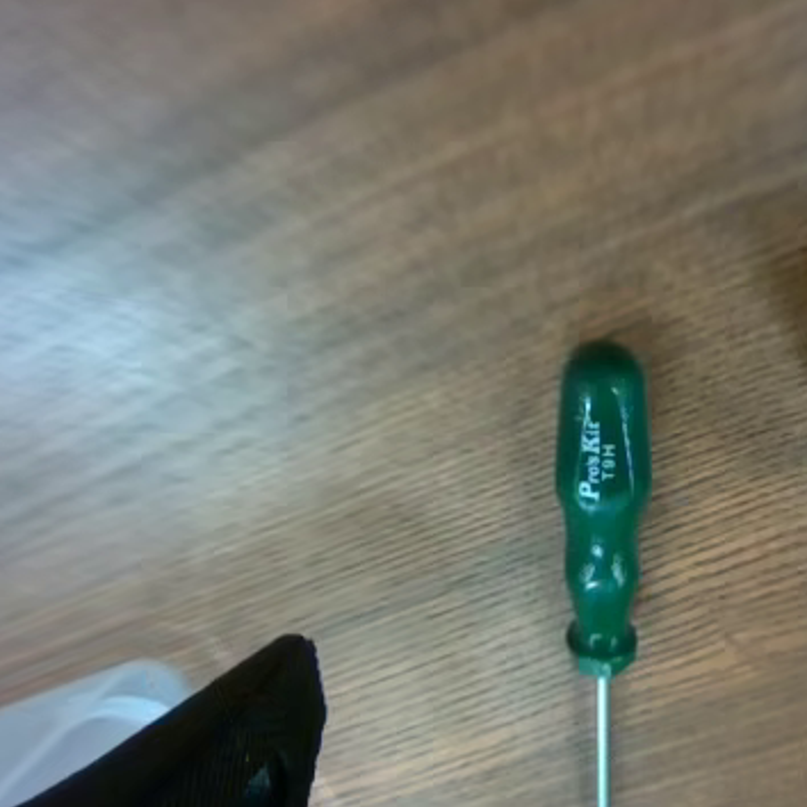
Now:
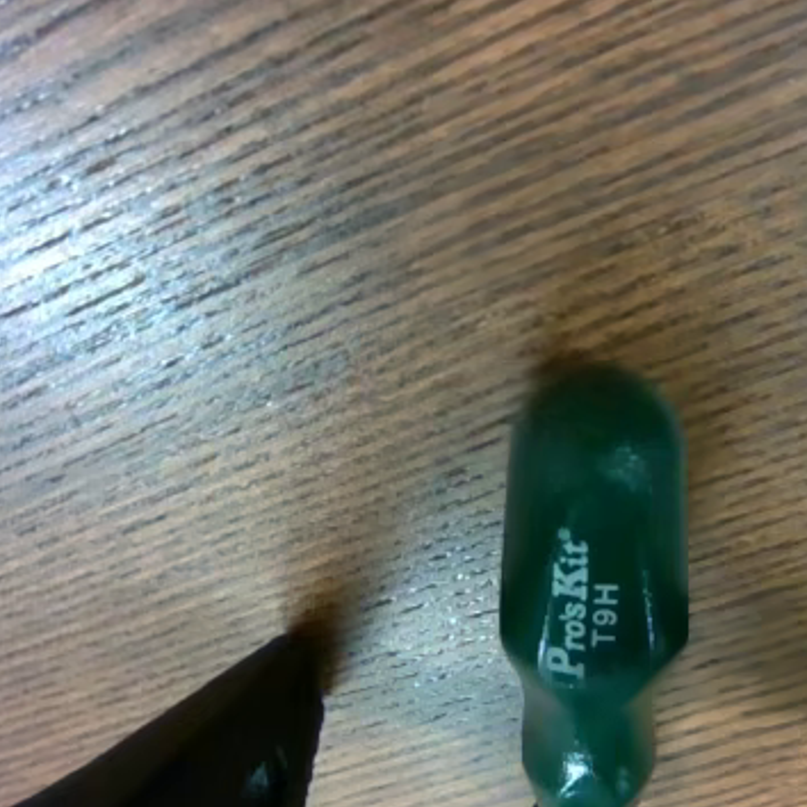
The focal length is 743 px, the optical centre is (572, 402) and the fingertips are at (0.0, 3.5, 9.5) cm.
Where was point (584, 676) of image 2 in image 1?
[598, 499]
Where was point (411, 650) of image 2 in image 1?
[498, 522]
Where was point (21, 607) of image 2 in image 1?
[272, 498]
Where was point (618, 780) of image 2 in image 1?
[616, 571]
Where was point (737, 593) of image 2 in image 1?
[685, 480]
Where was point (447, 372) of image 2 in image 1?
[525, 352]
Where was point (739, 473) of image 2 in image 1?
[681, 406]
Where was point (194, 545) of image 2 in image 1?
[378, 457]
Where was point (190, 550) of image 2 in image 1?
[375, 460]
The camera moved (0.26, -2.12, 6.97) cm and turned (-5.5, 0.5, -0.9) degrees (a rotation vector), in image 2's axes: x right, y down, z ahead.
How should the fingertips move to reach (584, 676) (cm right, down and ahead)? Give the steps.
Same point in image 1: (598, 499)
Lens distortion: small
With the camera's turn undone = (598, 499) rotated by (5.5, -0.5, 0.9) degrees = (590, 427)
Disparity in y = 427 - 676 = -249 px
Pixels from centre = 427 - 402 = 25 px
Depth = (focal length · move down - pixels from centre · move ahead) / disparity = (743 · (-2.12) - 25 · 6.97) / (-249) = (-1575.16 - 174.25) / (-249) = -1749.41 / (-249) = 7.0 cm
Right of the camera = (x - centre x) · depth / focal length = (584 - 572) · 7.0 / 743 = 0.1 cm
Down from the camera = (y - centre y) · depth / focal length = (676 - 402) · 7.0 / 743 = 2.6 cm
From the fingertips = (right, down, depth) - fingertips = (0.1, 2.6, 7.0) - (0.0, 3.5, 9.5) = (0.1, -0.9, -2.5) cm
Between the fingers? no
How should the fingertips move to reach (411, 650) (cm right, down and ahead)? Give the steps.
Same point in image 1: (498, 522)
Lens distortion: small
With the camera's turn undone = (498, 522) rotated by (5.5, -0.5, 0.9) degrees = (491, 449)
Disparity in y = 449 - 650 = -201 px
Pixels from centre = 449 - 402 = 47 px
Depth = (focal length · move down - pixels from centre · move ahead) / disparity = (743 · (-2.12) - 47 · 6.97) / (-201) = (-1575.16 - 327.59) / (-201) = -1902.75 / (-201) = 9.5 cm
Right of the camera = (x - centre x) · depth / focal length = (411 - 572) · 9.5 / 743 = -2.1 cm
Down from the camera = (y - centre y) · depth / focal length = (650 - 402) · 9.5 / 743 = 3.2 cm
From the fingertips = (right, down, depth) - fingertips = (-2.1, 3.2, 9.5) - (0.0, 3.5, 9.5) = (-2.1, -0.3, 0.0) cm
Between the fingers? maybe
